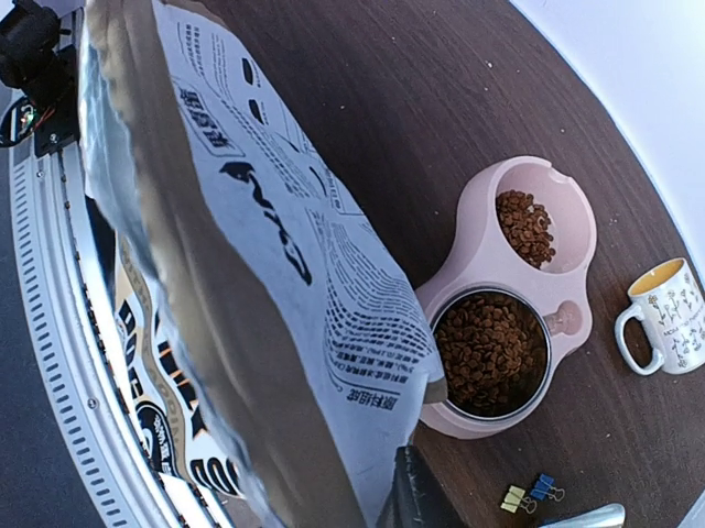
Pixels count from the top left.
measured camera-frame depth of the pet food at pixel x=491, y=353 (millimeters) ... 293
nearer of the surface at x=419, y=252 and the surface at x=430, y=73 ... surface at x=419, y=252
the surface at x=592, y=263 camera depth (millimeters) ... 393
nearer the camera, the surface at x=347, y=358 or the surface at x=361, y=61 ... surface at x=347, y=358
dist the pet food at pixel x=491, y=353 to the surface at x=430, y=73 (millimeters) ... 353
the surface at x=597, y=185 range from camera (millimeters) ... 430
